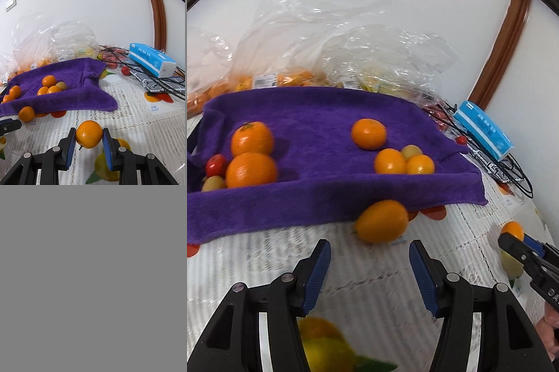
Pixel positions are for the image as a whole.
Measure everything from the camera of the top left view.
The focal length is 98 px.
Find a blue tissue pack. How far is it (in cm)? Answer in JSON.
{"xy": [151, 59], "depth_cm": 20.7}
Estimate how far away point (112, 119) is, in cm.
16.1
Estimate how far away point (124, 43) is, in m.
0.41
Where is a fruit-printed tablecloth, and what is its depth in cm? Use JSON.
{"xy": [143, 125], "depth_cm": 14.0}
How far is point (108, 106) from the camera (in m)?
0.17
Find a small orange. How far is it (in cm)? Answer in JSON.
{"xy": [89, 134], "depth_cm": 10.0}
